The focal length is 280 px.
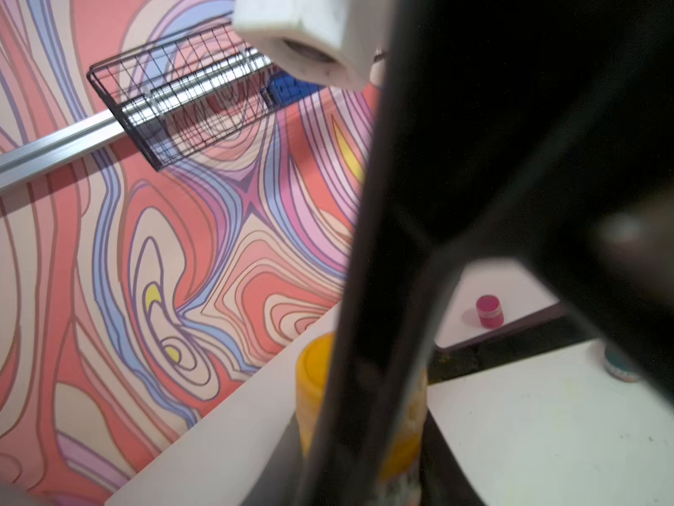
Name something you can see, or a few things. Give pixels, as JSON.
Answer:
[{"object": "paint jar", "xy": [312, 386]}, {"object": "teal jar", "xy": [619, 366]}, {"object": "pink jar", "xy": [488, 311]}]

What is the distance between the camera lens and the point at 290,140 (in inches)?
21.48

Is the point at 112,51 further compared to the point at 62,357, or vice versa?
the point at 62,357

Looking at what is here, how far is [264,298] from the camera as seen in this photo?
576 millimetres

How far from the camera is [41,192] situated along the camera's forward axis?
0.42 metres

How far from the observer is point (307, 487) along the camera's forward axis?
6.2 centimetres

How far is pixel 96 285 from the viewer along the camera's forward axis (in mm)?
462

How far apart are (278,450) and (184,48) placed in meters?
0.55

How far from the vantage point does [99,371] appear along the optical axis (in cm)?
48.2

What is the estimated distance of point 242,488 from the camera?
0.40 m

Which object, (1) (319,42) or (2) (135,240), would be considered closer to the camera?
(1) (319,42)

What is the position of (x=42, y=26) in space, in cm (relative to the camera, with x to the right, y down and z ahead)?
(-37.7, -27.3, 38.9)

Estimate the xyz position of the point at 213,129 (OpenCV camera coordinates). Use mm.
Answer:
(-202, -193, 483)

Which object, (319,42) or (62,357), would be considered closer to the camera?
(319,42)

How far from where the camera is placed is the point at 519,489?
260 millimetres

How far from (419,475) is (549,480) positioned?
0.974ft

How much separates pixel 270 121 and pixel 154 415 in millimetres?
530

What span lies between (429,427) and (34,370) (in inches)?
23.81
